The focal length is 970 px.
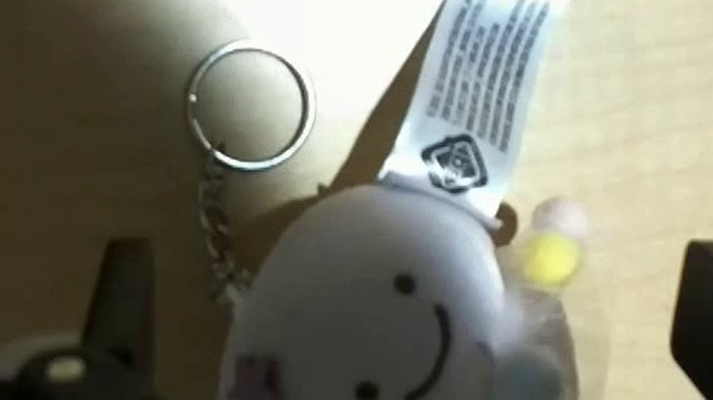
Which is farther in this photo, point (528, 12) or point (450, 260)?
point (528, 12)

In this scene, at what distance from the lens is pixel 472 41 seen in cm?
21.8

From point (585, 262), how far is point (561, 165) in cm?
2.4

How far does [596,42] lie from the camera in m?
0.230

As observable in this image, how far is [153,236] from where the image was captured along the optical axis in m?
0.208

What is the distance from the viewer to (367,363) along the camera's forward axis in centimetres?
16.5

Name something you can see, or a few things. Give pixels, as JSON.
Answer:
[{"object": "key ring", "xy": [300, 108]}]

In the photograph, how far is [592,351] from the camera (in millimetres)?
240

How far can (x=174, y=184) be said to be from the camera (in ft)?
0.680

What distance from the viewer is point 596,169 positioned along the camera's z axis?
0.770 ft

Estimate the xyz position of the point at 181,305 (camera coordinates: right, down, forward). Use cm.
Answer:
(-3.9, 2.3, 21.1)

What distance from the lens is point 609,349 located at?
0.241 meters

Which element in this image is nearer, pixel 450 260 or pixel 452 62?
pixel 450 260

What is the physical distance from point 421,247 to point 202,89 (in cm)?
6.4

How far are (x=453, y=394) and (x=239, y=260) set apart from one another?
0.066 meters

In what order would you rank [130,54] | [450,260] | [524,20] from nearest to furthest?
[450,260] → [130,54] → [524,20]

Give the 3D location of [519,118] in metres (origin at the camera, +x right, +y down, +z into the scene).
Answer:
(0.034, -0.018, 0.214)

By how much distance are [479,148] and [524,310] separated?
4.0cm
